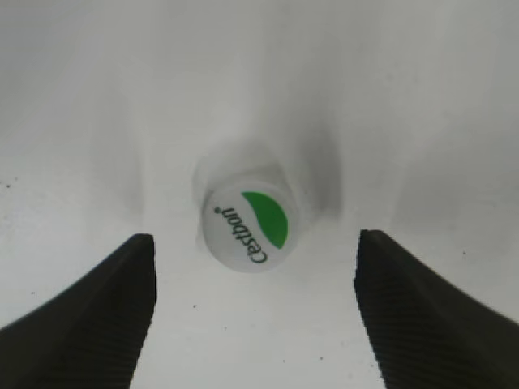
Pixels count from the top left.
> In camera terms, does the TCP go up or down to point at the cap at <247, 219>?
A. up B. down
A
